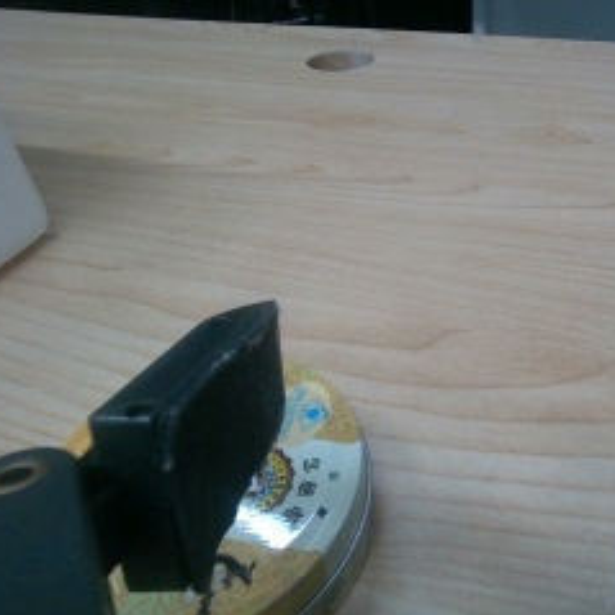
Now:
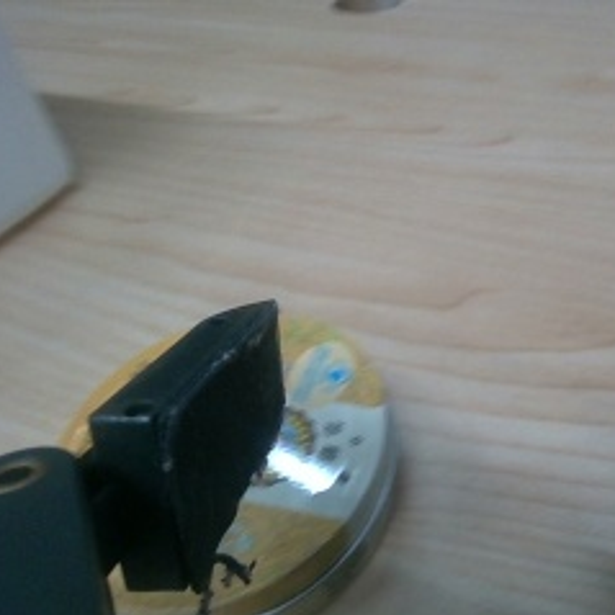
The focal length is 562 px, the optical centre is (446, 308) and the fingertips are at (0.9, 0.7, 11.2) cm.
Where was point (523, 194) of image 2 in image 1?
[490, 239]
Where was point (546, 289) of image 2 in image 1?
[514, 329]
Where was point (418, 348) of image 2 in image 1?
[392, 388]
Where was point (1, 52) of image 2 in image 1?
out of view
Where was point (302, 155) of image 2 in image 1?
[277, 205]
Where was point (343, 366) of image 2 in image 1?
[320, 405]
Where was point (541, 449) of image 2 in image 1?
[513, 481]
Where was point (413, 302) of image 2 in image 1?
[386, 343]
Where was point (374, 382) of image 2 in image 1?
[350, 419]
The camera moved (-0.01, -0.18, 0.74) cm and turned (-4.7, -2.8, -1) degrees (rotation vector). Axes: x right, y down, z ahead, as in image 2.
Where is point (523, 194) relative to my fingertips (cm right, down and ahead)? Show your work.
Same point in image 1: (490, 239)
Lens distortion: small
With the camera's turn undone = (490, 239) rotated by (4.7, 2.8, 1) degrees = (520, 192)
Disparity in x = 520 - 523 = -3 px, too small to triangulate
Estimated depth: about 21.5 cm
Right of the camera = (x - centre x) * depth / focal length = (523 - 446) * 21.5 / 562 = 2.9 cm
Down from the camera = (y - centre y) * depth / focal length = (194 - 308) * 21.5 / 562 = -4.4 cm
Offset = (right, down, depth) - fingertips = (2.9, -4.4, 21.5) - (0.9, 0.7, 11.2) = (2.0, -5.1, 10.3) cm
Between the fingers? no
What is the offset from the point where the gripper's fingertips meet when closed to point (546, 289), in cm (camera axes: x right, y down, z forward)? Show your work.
Same point in image 1: (514, 329)
Lens distortion: small
With the camera's turn undone = (514, 329) rotated by (4.7, 2.8, 1) degrees = (542, 284)
Disparity in y = 284 - 289 = -5 px, too small to triangulate
Estimated depth: about 17.7 cm
Right of the camera = (x - centre x) * depth / focal length = (546 - 446) * 17.7 / 562 = 3.1 cm
Down from the camera = (y - centre y) * depth / focal length = (289 - 308) * 17.7 / 562 = -0.6 cm
Offset = (right, down, depth) - fingertips = (3.1, -0.6, 17.7) - (0.9, 0.7, 11.2) = (2.2, -1.3, 6.5) cm
Between the fingers? no
